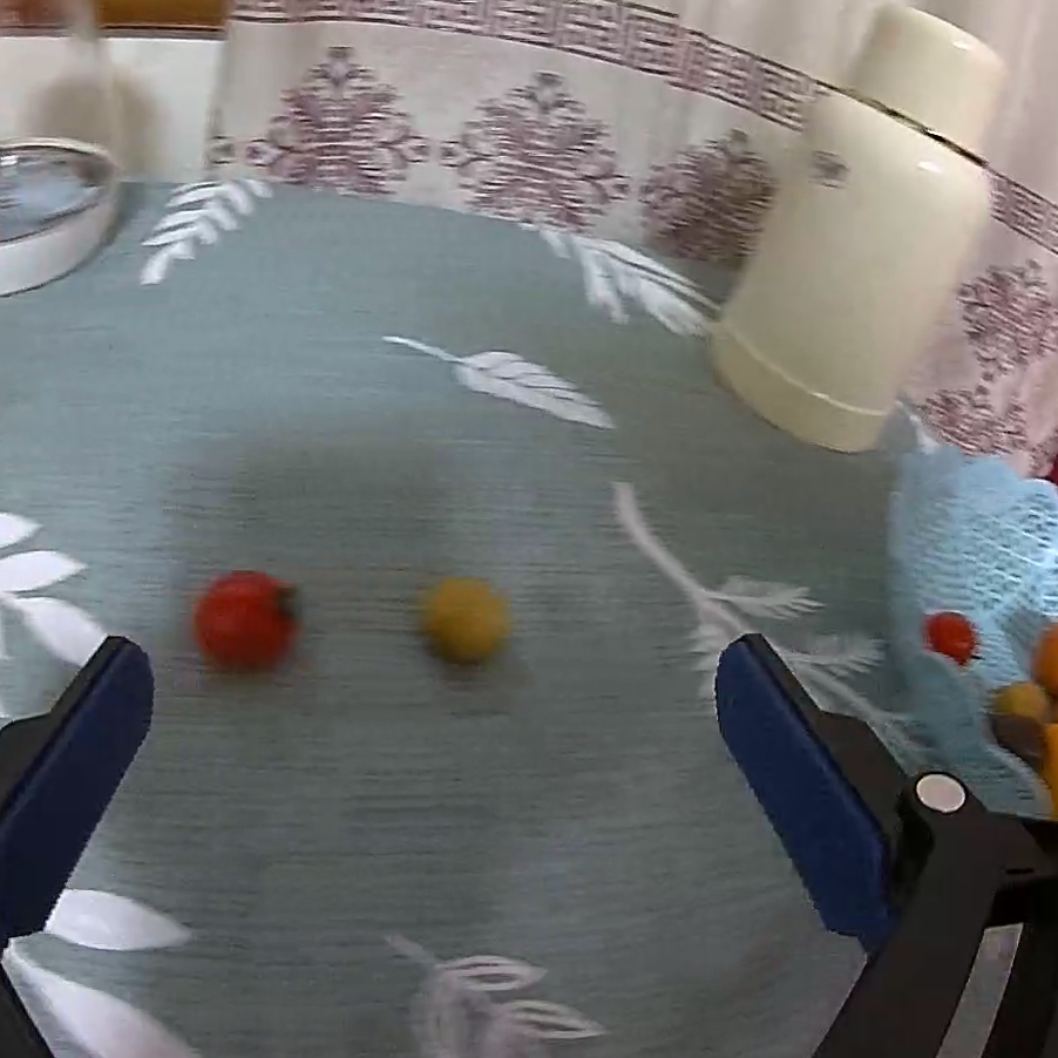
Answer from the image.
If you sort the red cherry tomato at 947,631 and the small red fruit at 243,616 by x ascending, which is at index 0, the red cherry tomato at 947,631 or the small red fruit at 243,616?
the small red fruit
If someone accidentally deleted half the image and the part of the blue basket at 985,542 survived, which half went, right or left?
left
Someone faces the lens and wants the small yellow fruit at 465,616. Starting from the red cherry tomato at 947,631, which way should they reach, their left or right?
right
